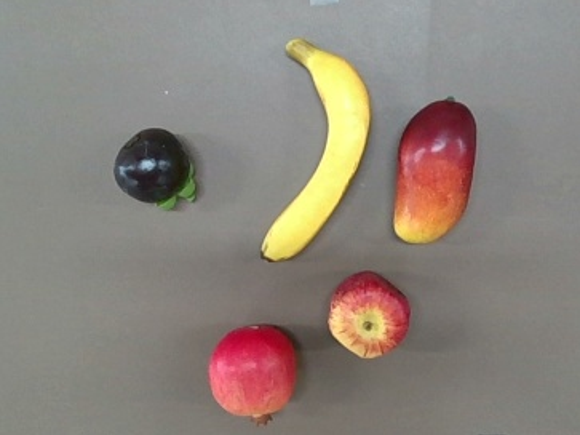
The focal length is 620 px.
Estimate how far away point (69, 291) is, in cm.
57.4
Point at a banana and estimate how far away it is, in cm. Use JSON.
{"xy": [328, 147], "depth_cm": 51.8}
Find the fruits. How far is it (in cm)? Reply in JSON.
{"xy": [253, 373], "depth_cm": 51.8}
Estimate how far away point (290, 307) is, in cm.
57.1
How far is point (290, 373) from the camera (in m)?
0.536
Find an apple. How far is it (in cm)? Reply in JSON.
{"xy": [368, 315], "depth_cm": 50.8}
